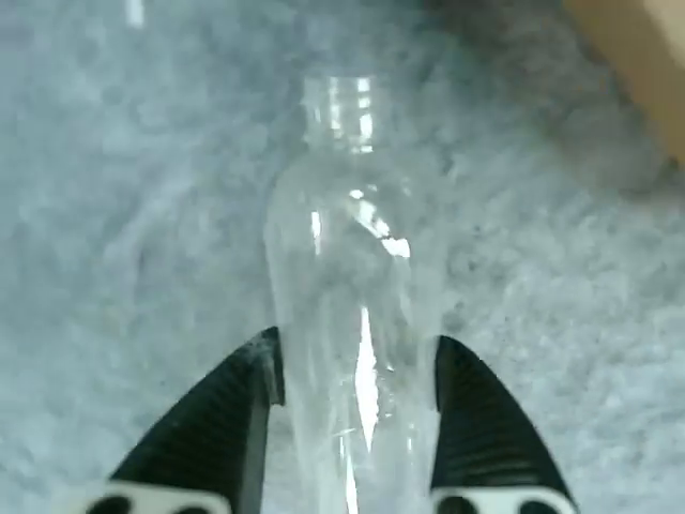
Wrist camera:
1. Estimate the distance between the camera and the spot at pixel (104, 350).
13.7 cm
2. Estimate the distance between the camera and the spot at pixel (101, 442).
15.2 cm
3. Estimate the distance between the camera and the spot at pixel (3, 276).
12.9 cm
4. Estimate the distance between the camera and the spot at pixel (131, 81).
10.7 cm
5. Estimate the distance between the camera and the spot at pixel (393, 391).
13.3 cm
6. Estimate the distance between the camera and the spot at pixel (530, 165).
11.0 cm
